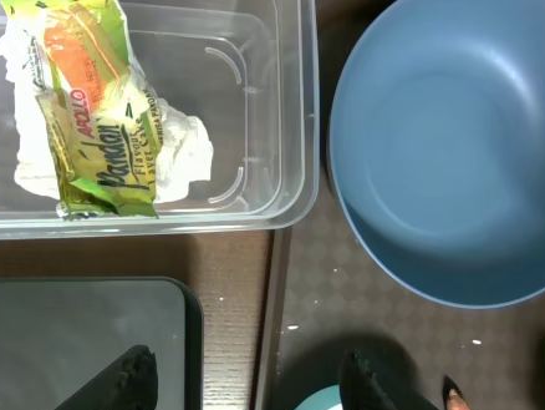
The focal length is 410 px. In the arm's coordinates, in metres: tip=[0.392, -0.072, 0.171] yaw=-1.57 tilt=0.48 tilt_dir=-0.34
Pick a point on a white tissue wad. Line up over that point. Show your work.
White tissue wad: at (183, 150)
Where the gripper would land: (198, 274)
Gap right in the image ≈ -0.012 m
Gap up in the image ≈ 0.077 m
Image right, in the arm's axes = (cos(yaw), sin(yaw)) = (cos(-1.57), sin(-1.57)) = (0.001, -1.000)
Image up, in the arm's axes = (-sin(yaw), cos(yaw)) = (1.000, 0.001)
Move = gap right × image right + gap up × image up = -0.012 × (0.001, -1.000) + 0.077 × (1.000, 0.001) = (0.077, 0.012) m
Target = tip + move = (0.392, -0.072) + (0.077, 0.012) = (0.469, -0.060) m
Length of the move = √(0.077² + 0.012²) = 0.078 m
Lined up already (within 0.02 m)? 0.078 ≥ 0.02, so no
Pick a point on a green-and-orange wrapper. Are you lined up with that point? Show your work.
Green-and-orange wrapper: at (101, 114)
Where the gripper would land: (198, 274)
Gap right in the image ≈ -0.054 m
Gap up in the image ≈ 0.090 m
Image right, in the arm's axes = (cos(yaw), sin(yaw)) = (cos(-1.57), sin(-1.57)) = (0.001, -1.000)
Image up, in the arm's axes = (-sin(yaw), cos(yaw)) = (1.000, 0.001)
Move = gap right × image right + gap up × image up = -0.054 × (0.001, -1.000) + 0.090 × (1.000, 0.001) = (0.090, 0.054) m
Target = tip + move = (0.392, -0.072) + (0.090, 0.054) = (0.482, -0.018) m
Length of the move = √(0.090² + 0.054²) = 0.105 m
Lined up (within 0.02 m)? 0.105 ≥ 0.02, so no
